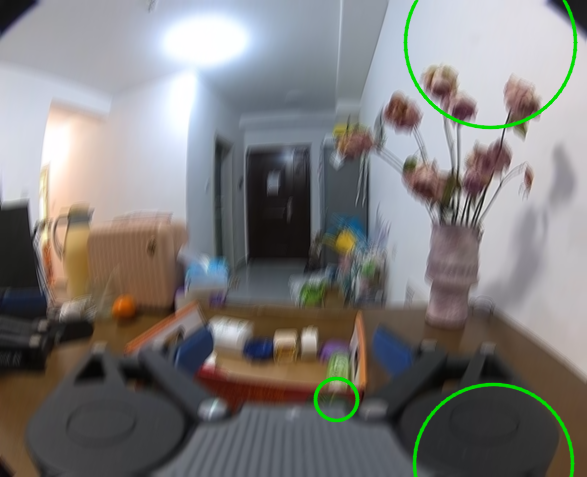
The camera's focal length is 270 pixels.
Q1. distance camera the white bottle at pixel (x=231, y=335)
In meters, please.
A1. The white bottle at pixel (x=231, y=335) has a depth from the camera of 0.452 metres.

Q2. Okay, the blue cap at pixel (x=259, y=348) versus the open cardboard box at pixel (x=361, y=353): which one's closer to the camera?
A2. Of the two, the blue cap at pixel (x=259, y=348) and the open cardboard box at pixel (x=361, y=353), the one nearest the camera is the open cardboard box.

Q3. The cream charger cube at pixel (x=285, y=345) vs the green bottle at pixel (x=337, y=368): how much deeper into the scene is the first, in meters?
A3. The cream charger cube at pixel (x=285, y=345) sits deeper in the scene than the green bottle at pixel (x=337, y=368), by 0.080 metres.

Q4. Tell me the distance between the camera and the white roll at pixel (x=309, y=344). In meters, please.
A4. The scene depth at the white roll at pixel (x=309, y=344) is 0.440 metres.

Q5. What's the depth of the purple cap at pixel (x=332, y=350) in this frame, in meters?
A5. Seen from the camera, the purple cap at pixel (x=332, y=350) lies at a depth of 0.440 metres.

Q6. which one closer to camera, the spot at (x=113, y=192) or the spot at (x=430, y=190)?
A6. Out of the spot at (x=113, y=192) and the spot at (x=430, y=190), closest to the camera is the spot at (x=430, y=190).

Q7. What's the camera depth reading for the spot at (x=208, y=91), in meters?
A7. The spot at (x=208, y=91) appears at a camera distance of 2.865 metres.

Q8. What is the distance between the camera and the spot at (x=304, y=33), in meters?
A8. As far as I can tell, the spot at (x=304, y=33) is 1.838 metres from the camera.

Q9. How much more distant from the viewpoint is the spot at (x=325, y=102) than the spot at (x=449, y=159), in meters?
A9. The additional distance from the camera to the spot at (x=325, y=102), beyond the spot at (x=449, y=159), is 2.723 metres.

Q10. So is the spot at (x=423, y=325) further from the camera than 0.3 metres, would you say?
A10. yes

